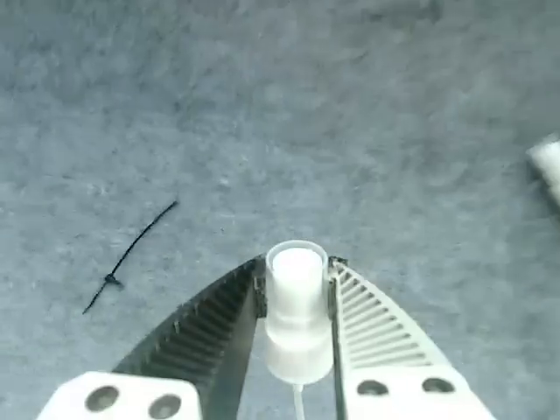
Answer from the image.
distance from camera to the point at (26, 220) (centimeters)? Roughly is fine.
Roughly 29 centimeters from the viewpoint.
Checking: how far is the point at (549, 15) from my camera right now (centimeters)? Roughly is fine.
Estimated at 21 centimeters.
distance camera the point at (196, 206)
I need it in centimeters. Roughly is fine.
Somewhere near 26 centimeters.
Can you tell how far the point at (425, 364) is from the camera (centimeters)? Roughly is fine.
It's 8 centimeters away.
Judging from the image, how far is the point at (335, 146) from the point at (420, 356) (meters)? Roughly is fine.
Straight line: 0.17 meters.
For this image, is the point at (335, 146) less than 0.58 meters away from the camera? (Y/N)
Y.
